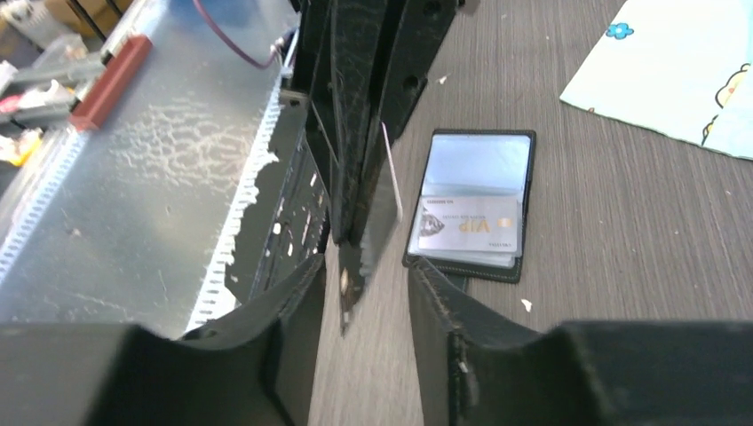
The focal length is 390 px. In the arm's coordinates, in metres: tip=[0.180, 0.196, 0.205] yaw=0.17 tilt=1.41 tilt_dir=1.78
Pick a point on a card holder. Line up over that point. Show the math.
Card holder: pixel (461, 268)
Where the gripper would land: (430, 357)
Gap right in the picture ~ 0.034 m
Gap up in the picture ~ 0.071 m
Picture right, in the arm's axes = (cos(yaw), sin(yaw)) = (cos(0.17), sin(0.17)) = (0.986, 0.169)
Picture up, in the arm's axes = (-sin(yaw), cos(yaw)) = (-0.169, 0.986)
Move = gap right * picture right + gap up * picture up = 0.034 * (0.986, 0.169) + 0.071 * (-0.169, 0.986) = (0.022, 0.076) m
Target = tip + move = (0.180, 0.196) + (0.022, 0.076) = (0.202, 0.272) m
Distance to move = sqrt(0.022**2 + 0.076**2) = 0.079 m
Lined up before the move (within 0.02 m)? 0.079 >= 0.02, so no
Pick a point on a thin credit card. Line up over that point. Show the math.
Thin credit card: pixel (469, 224)
Where the gripper would land: (430, 357)
Gap right in the picture ~ 0.045 m
Gap up in the picture ~ 0.111 m
Picture right, in the arm's axes = (cos(yaw), sin(yaw)) = (cos(0.17), sin(0.17)) = (0.986, 0.169)
Picture up, in the arm's axes = (-sin(yaw), cos(yaw)) = (-0.169, 0.986)
Move = gap right * picture right + gap up * picture up = 0.045 * (0.986, 0.169) + 0.111 * (-0.169, 0.986) = (0.026, 0.117) m
Target = tip + move = (0.180, 0.196) + (0.026, 0.117) = (0.206, 0.313) m
Distance to move = sqrt(0.026**2 + 0.117**2) = 0.120 m
Lined up before the move (within 0.02 m)? 0.120 >= 0.02, so no
